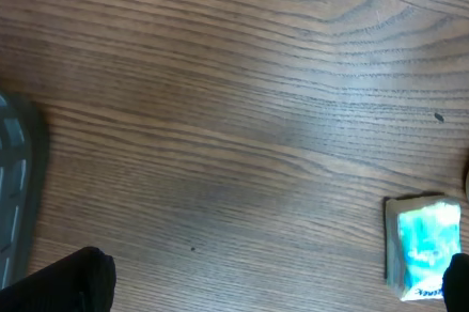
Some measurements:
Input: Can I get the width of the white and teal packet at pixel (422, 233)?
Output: 5.1 cm.
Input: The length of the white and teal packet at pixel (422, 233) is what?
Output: 7.5 cm.
